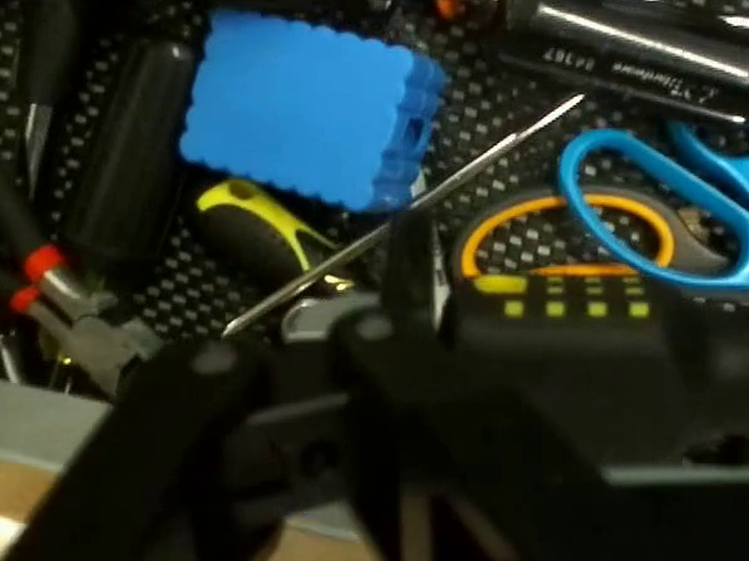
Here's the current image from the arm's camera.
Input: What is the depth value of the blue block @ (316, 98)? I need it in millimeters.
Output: 279 mm
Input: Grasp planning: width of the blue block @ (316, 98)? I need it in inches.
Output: 2 in
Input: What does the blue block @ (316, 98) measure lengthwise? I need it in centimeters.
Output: 7 cm
